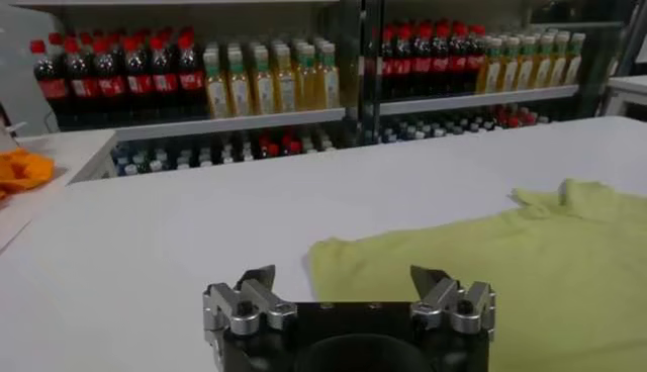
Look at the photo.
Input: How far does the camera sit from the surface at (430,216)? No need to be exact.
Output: 0.44 m
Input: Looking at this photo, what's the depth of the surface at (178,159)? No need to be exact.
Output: 1.13 m
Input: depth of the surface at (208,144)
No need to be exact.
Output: 1.25 m
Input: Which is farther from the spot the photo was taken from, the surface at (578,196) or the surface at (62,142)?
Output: the surface at (62,142)
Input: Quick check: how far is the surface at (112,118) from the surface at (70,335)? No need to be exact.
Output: 0.85 m
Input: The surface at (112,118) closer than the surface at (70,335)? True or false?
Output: false
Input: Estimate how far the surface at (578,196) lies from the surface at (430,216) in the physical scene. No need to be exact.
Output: 0.23 m
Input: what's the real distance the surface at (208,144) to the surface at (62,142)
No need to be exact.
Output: 0.56 m
